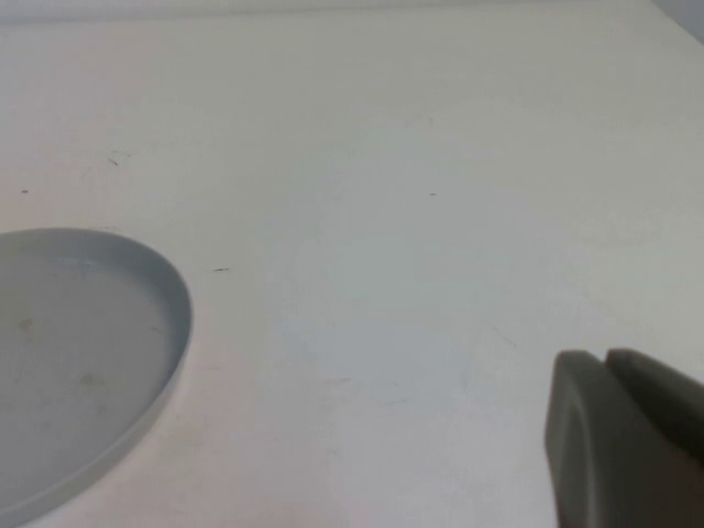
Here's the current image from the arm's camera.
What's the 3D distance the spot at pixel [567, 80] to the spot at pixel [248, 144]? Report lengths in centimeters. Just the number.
27.4
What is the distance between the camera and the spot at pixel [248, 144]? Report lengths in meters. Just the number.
0.486
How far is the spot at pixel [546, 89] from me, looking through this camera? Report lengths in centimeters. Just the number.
54.8
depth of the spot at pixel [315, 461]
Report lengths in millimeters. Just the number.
278
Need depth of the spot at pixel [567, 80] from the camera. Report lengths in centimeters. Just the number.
56.0
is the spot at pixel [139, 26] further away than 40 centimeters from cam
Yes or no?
Yes.
